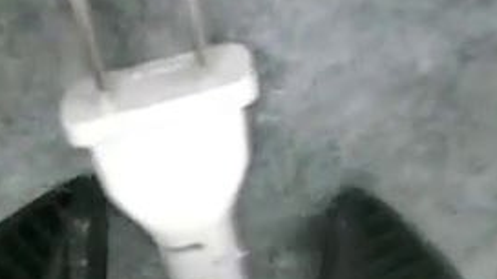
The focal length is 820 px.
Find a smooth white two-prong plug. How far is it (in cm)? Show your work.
Position in the image: (161, 130)
Edges: (69, 139), (247, 147)
Apparent size = √((247 − 69)² + (147 − 139)²) = 178 px
Physical size ≈ 2.5 cm
Depth = focal length × physical size / apparent size = 820 × 2.5 / 178 = 11.5 cm
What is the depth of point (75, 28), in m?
0.111
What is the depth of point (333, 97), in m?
0.116
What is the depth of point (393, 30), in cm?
11.3
